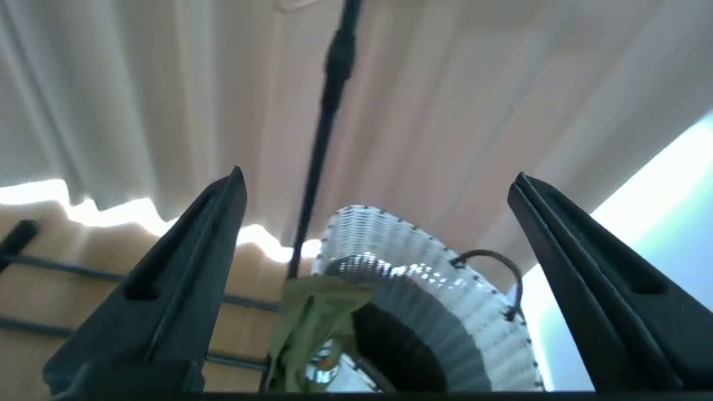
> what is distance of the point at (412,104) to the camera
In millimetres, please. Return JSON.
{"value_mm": 877}
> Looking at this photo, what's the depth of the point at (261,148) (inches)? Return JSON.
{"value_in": 36.6}
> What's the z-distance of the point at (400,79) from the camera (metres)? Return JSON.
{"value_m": 0.826}
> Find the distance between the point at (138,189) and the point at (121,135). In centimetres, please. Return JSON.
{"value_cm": 19.1}
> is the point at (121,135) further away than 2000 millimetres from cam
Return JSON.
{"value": false}
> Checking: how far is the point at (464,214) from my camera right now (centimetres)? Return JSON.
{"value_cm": 104.7}
